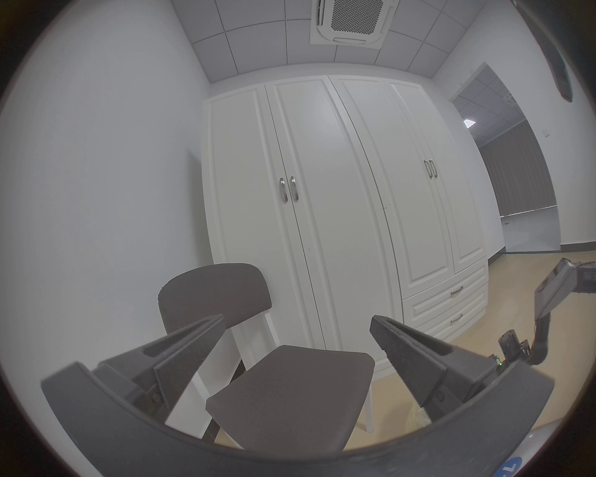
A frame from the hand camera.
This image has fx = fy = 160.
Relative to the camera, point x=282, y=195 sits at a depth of 67.3cm.
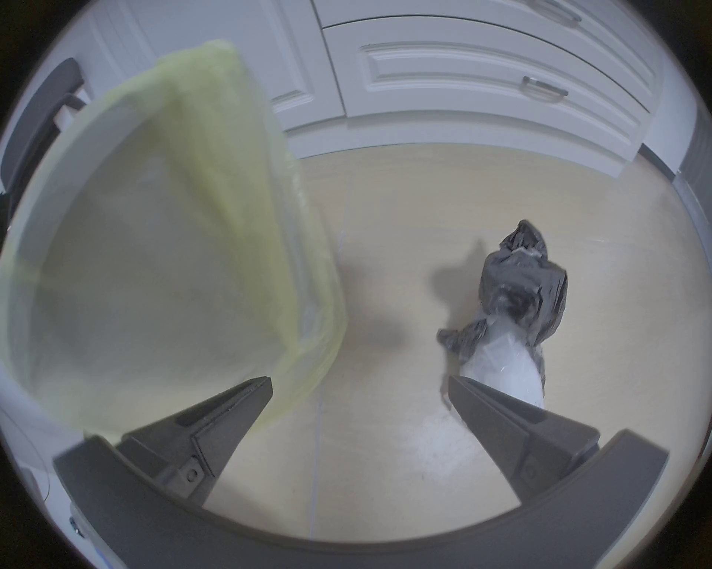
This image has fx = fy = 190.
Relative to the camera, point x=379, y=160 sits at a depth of 35.5cm.
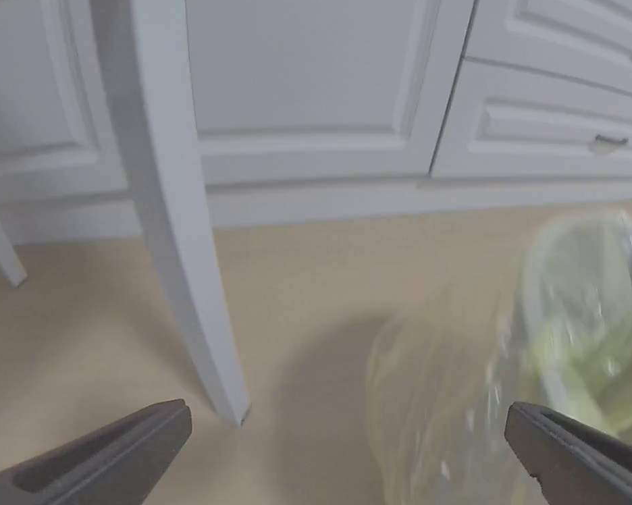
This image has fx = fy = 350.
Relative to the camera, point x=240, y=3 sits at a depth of 30.4cm.
